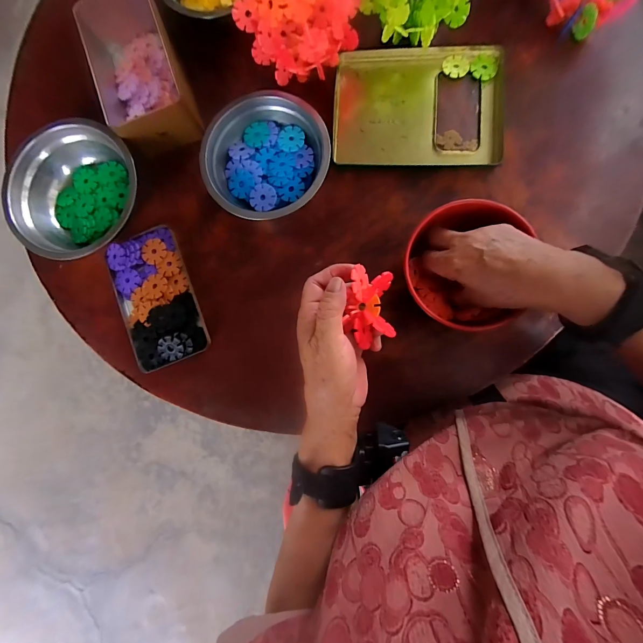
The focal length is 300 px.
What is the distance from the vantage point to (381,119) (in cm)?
36.6

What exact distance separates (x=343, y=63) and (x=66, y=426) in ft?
3.848

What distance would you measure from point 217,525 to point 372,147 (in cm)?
102.6

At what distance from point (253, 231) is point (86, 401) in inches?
36.08

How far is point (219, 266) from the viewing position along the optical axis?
1.226 feet

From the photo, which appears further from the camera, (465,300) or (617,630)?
(465,300)

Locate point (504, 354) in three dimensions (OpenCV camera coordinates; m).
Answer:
(0.207, 0.038, 0.341)

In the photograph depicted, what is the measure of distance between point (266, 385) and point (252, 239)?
0.180 m

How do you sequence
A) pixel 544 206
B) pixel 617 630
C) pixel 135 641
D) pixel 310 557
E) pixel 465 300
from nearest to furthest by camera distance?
pixel 617 630
pixel 310 557
pixel 465 300
pixel 544 206
pixel 135 641

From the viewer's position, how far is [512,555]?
156mm

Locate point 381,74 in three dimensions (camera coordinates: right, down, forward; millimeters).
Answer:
(74, -303, 368)

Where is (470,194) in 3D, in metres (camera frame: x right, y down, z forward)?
(0.175, -0.149, 0.353)

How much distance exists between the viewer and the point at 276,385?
1.177ft

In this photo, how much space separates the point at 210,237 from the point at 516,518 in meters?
0.397

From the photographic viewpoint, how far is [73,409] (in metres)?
0.929

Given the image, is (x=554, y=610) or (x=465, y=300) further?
(x=465, y=300)

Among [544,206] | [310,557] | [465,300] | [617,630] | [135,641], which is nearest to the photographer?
[617,630]

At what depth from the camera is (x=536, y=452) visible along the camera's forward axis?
0.235m

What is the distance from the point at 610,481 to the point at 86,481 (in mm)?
1136

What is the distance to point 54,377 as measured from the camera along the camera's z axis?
929 millimetres

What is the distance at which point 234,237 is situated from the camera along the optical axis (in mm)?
377

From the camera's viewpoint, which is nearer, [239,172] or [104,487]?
[239,172]

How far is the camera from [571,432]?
0.788 ft
